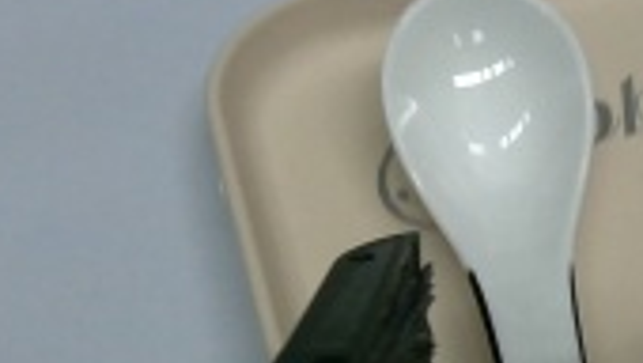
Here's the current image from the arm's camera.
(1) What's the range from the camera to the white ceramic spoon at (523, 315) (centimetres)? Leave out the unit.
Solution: 14.5
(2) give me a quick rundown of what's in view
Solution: A glossy white spoon lies over a beige tray with rounded corners and some dark printing on it. A dark, ragged-edged piece pokes in from the bottom, and the tray sits on a plain blue-grey surface.
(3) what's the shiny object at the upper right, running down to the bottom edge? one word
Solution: Spoon
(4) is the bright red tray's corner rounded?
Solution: The corner is rounded, but the tray is beige, not bright red.
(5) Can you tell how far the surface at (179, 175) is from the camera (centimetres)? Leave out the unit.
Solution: 18.7
